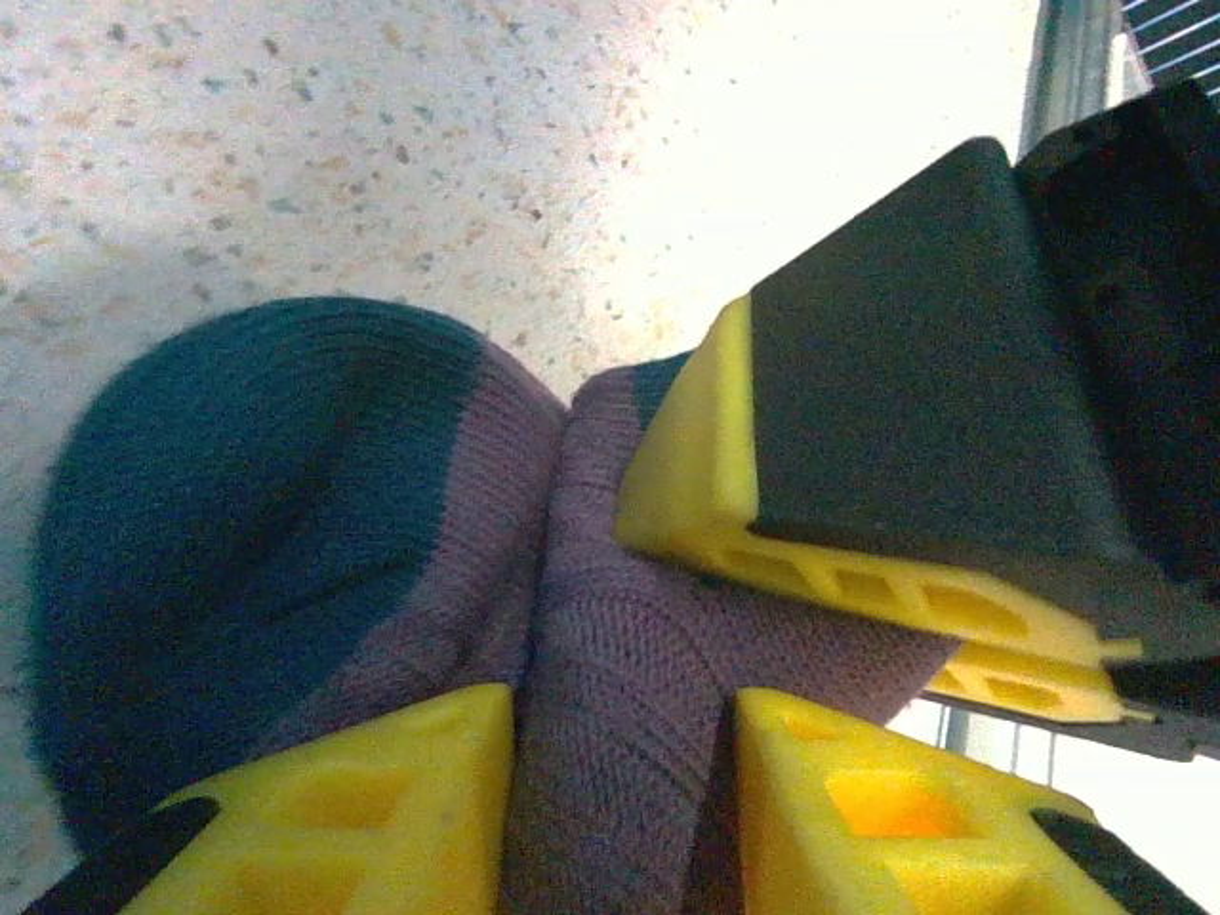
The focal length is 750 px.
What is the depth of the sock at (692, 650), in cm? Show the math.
Physical span ≈ 5.1 cm
Edge pixels: (535, 625), (918, 687)
Span in the image = √((918 - 535)² + (687 - 625)²) = 388 px
Distance from the camera = focal length · physical span / span in the image = 750 · 5.1 / 388 = 9.9 cm
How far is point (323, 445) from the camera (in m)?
0.10
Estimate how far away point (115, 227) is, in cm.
9.3
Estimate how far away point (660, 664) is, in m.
0.09
